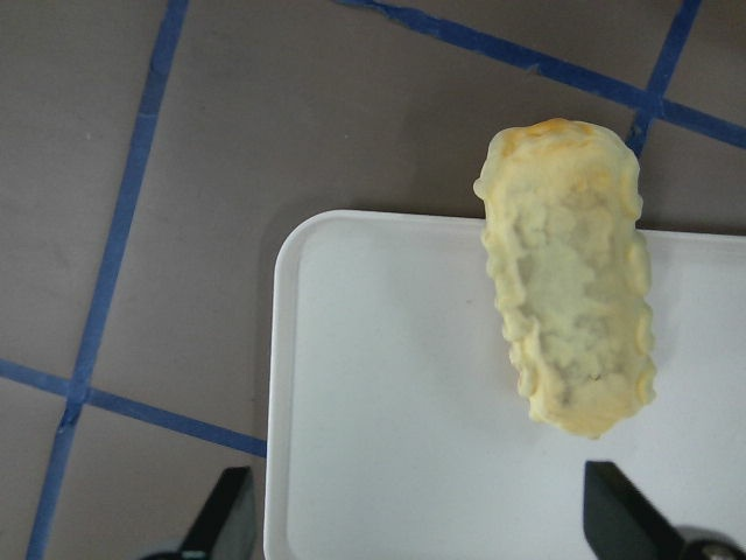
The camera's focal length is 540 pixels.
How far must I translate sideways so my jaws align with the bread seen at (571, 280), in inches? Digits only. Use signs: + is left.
-2.8
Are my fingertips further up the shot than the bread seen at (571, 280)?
no
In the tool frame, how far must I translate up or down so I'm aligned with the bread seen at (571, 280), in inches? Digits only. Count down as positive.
-1.9
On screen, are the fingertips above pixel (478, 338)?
no
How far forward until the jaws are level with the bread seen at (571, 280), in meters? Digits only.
0.079
